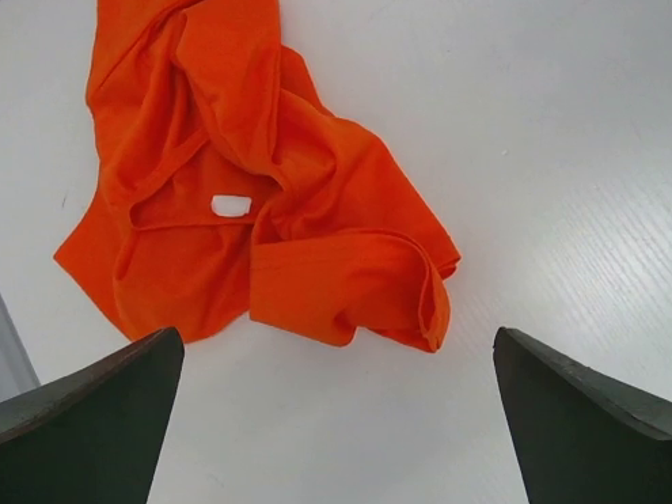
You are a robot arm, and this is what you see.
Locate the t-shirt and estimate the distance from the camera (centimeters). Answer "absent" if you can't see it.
(x=245, y=173), 39.3 centimetres
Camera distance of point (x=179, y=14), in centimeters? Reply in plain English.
Looks like 40.0 centimetres.
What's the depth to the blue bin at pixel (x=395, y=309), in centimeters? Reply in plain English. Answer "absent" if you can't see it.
absent
